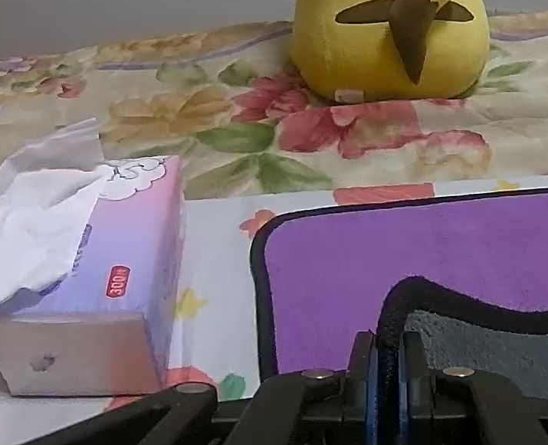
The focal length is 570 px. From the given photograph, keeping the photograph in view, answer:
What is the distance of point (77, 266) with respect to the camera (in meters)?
0.270

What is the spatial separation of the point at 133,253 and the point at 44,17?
1.515 metres

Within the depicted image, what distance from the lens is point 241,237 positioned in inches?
15.35

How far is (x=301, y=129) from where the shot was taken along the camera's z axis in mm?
564

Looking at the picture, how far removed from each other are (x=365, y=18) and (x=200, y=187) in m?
0.253

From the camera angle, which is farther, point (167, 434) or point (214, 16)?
point (214, 16)

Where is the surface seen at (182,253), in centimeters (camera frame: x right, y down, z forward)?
(-6.1, 2.0, 37.6)

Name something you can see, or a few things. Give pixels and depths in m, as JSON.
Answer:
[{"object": "bed", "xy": [540, 128], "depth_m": 0.546}, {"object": "towel", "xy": [487, 234], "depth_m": 0.363}]

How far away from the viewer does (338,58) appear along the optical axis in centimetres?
59.4

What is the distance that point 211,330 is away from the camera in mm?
316

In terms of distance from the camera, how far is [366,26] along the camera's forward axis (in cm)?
56.9

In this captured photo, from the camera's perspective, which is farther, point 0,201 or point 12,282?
point 0,201

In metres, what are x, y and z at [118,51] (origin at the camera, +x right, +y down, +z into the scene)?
(-0.249, -0.258, 0.837)

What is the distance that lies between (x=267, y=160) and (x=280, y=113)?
0.398 ft

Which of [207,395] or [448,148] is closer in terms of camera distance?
[207,395]

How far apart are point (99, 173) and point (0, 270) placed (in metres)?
0.104

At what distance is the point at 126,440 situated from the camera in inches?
3.36

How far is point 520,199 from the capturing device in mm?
398
